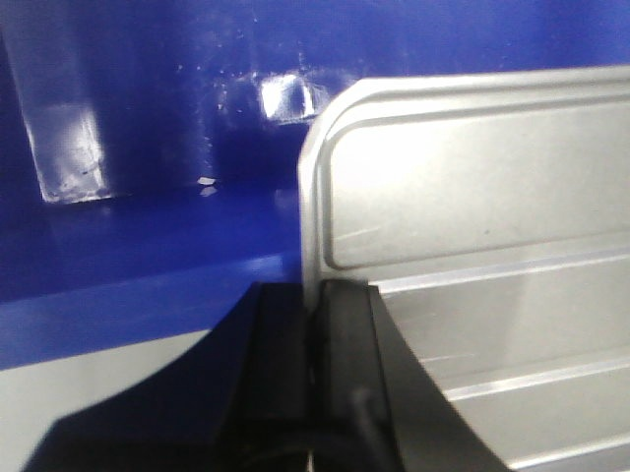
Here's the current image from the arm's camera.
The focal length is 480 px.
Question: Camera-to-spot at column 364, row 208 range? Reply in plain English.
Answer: It's about 4.7 in away.

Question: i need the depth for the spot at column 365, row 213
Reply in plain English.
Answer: 4.7 in, roughly.

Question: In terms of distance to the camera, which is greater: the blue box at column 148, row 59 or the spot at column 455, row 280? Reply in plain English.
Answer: The more distant is the blue box at column 148, row 59.

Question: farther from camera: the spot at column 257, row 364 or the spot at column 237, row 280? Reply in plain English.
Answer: The spot at column 237, row 280 is more distant.

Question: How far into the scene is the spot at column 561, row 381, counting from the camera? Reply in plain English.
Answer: That's 6.3 in.

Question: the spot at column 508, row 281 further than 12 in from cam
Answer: No.

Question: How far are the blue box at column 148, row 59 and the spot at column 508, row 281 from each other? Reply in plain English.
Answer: Roughly 8.3 in in a straight line.

